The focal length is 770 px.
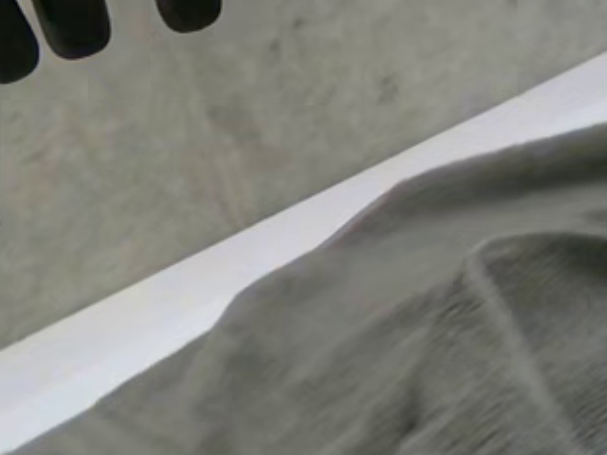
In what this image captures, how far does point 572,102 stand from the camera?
0.813 metres

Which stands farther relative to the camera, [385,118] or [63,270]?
[385,118]

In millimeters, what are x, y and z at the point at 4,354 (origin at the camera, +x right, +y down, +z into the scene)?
(-254, 108, 646)

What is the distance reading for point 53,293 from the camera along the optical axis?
0.677 m

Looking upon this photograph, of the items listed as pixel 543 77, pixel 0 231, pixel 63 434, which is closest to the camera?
pixel 63 434

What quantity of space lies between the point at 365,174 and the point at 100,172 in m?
0.269

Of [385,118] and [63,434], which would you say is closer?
[63,434]

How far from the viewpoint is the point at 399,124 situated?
0.828 metres

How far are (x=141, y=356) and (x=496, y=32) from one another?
1.898 ft

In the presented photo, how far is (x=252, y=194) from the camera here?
75.7 cm

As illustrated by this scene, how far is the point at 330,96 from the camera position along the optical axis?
78.7 cm

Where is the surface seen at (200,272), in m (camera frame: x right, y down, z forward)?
(-0.090, 0.039, 0.665)

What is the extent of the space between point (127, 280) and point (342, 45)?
0.322 meters

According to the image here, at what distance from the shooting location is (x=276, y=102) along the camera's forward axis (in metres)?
0.760

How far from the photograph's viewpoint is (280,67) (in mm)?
759

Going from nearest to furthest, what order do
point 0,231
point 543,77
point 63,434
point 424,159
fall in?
point 63,434
point 0,231
point 424,159
point 543,77

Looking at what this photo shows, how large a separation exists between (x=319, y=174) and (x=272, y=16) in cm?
16.5

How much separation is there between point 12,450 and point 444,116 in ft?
1.900

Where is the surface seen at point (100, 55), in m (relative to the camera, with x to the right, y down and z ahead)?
(-0.183, -0.155, 0.678)

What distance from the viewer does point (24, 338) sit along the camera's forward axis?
66.8 centimetres

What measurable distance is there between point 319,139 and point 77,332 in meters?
0.312

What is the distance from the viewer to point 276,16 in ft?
2.467

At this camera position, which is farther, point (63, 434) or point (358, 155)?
point (358, 155)
